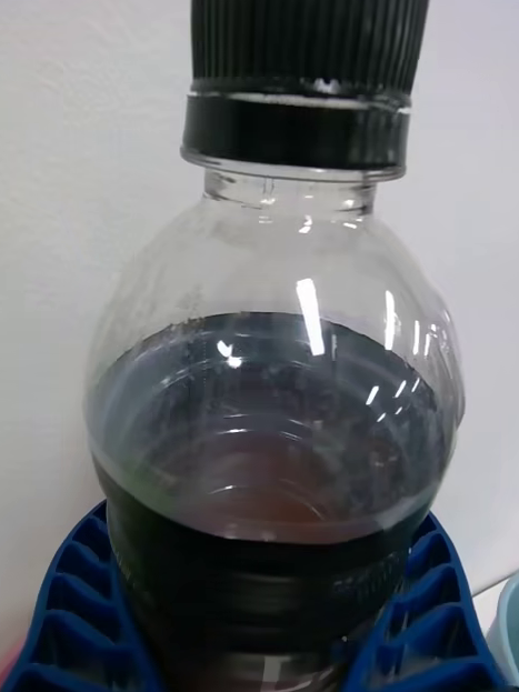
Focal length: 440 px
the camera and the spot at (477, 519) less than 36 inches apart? yes
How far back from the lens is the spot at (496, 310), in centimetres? 26.9 centimetres
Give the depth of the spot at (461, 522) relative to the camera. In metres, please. 0.376 metres
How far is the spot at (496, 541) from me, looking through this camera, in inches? 16.9 inches
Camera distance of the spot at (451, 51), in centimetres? 18.1 centimetres
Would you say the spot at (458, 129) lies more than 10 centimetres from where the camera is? yes
